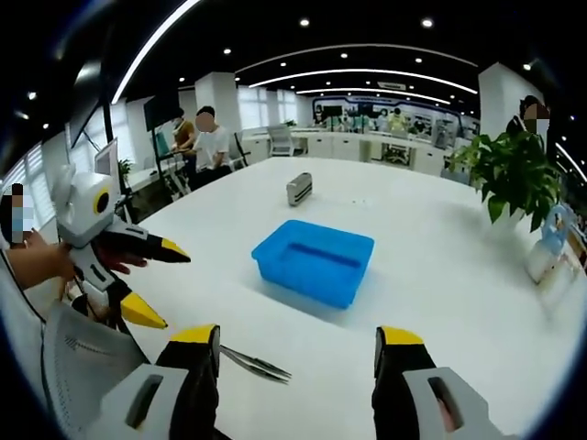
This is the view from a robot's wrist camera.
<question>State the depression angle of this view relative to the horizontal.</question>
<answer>Approx. 29°.</answer>
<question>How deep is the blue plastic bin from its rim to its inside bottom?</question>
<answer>Approx. 49 millimetres.</answer>
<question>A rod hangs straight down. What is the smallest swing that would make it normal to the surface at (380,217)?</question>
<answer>Approx. 0°.</answer>
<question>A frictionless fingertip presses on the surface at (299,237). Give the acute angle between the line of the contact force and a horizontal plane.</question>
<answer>Approx. 8°.</answer>
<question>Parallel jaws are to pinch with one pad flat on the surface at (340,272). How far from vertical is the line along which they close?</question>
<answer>Approx. 1°.</answer>
